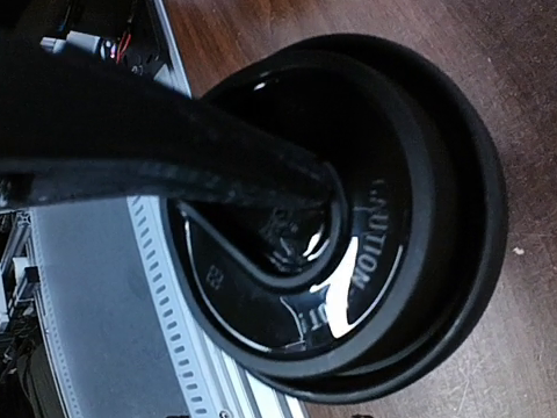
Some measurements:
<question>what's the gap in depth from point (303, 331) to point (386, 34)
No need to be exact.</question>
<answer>5 inches.</answer>
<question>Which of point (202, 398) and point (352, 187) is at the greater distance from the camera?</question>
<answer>Point (202, 398).</answer>
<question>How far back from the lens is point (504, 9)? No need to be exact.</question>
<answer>6 inches.</answer>
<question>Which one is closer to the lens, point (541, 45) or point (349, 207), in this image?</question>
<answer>Point (349, 207).</answer>
